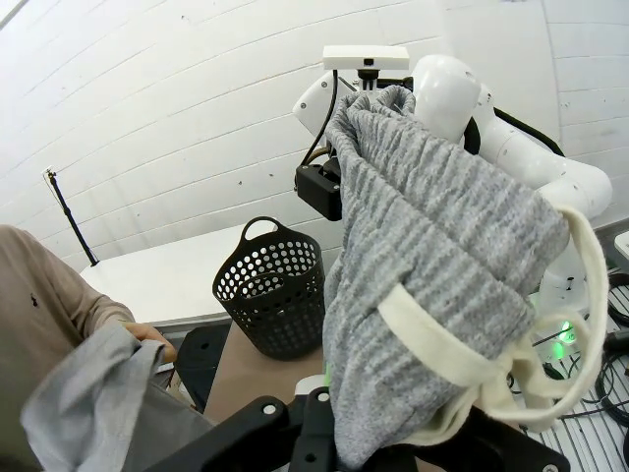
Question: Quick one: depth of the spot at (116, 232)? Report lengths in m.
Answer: I'd say 2.05 m.

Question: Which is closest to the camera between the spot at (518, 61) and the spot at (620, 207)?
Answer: The spot at (518, 61) is closest.

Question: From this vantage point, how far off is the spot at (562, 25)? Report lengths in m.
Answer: Estimated at 1.28 m.

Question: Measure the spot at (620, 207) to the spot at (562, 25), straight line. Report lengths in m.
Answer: Just about 1.25 m.

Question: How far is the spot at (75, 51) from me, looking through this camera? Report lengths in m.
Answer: The spot at (75, 51) sits about 1.50 m away.

